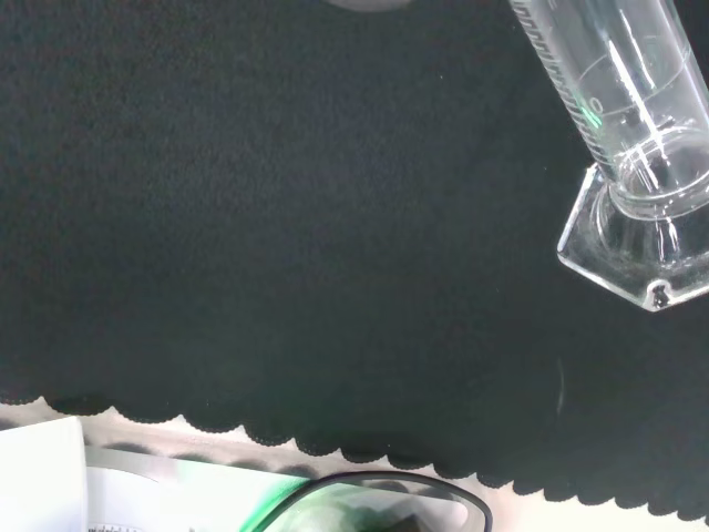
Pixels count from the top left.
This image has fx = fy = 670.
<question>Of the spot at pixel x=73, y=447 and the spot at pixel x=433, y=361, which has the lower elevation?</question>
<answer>the spot at pixel x=433, y=361</answer>
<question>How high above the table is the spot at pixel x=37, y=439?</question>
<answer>about 2.0 cm</answer>
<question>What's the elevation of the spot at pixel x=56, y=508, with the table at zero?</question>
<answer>about 4.2 cm</answer>
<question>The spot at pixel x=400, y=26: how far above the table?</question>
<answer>about 0.0 cm</answer>
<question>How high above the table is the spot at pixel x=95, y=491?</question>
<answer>about 1.7 cm</answer>
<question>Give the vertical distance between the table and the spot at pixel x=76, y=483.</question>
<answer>about 3.3 cm</answer>
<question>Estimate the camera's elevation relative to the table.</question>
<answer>about 29.0 cm</answer>
